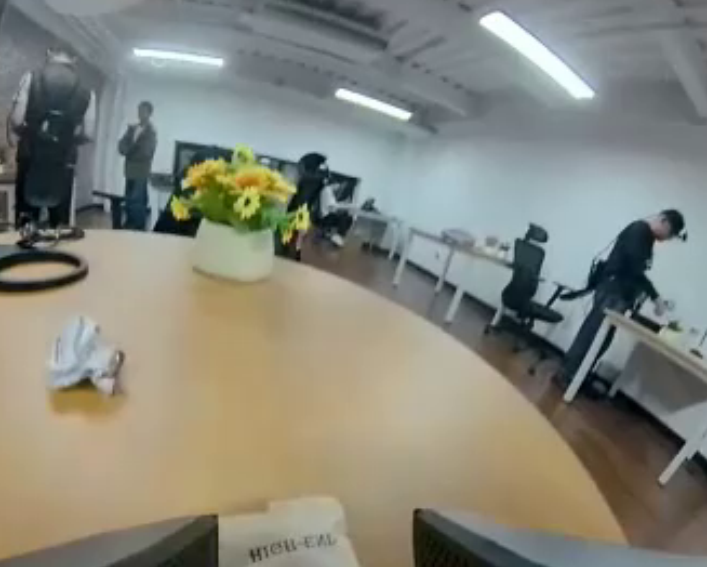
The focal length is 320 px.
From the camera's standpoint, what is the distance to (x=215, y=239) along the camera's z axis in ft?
1.450

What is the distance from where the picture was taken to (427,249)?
18.777ft

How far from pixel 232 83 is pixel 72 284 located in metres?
6.160

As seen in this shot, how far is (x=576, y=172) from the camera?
3.474 metres

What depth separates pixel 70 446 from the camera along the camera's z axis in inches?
4.94

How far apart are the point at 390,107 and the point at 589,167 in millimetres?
2972

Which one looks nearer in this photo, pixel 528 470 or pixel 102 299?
pixel 528 470

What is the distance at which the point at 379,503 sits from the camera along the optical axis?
0.160 metres

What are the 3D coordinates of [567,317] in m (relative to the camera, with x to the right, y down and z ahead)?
(2.353, 0.286, 3.318)

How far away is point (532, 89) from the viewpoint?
136.60 inches

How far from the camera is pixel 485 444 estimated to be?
0.240m

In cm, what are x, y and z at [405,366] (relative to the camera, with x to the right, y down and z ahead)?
(5.6, 8.7, 34.1)

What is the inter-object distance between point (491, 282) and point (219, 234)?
4435mm

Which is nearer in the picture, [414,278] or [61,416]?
[61,416]

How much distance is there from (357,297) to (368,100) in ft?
16.960

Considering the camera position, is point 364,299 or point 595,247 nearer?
point 364,299

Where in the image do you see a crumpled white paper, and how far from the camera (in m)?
(87,358), 0.177 m

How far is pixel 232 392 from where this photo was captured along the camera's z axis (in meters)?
0.221
